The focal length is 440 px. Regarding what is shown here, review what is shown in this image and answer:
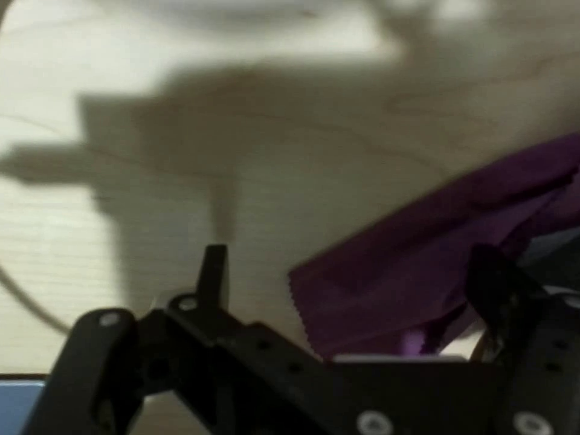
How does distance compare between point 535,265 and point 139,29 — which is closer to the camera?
point 139,29

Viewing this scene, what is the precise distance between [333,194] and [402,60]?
1.99 inches

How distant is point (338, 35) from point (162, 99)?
58 millimetres

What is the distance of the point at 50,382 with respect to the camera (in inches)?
3.34

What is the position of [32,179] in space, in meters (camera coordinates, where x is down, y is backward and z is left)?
(-0.013, -0.148, 0.089)

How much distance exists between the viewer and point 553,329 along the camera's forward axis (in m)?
0.103

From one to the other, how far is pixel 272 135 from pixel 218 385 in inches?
3.34

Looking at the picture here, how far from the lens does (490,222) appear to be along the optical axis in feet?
0.552

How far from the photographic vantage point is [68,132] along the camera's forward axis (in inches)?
5.58

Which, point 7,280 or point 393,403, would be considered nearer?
point 393,403

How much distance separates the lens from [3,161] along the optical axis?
0.144m

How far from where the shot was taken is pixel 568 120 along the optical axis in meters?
0.160

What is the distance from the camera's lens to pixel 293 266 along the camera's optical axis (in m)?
0.179

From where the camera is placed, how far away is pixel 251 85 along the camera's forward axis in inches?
5.55

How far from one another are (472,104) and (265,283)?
101mm

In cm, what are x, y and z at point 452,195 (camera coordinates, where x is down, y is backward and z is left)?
(-0.8, -16.8, -6.0)

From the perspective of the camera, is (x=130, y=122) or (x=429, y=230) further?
(x=429, y=230)

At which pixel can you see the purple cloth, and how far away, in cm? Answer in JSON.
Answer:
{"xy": [391, 272], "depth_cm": 17.9}
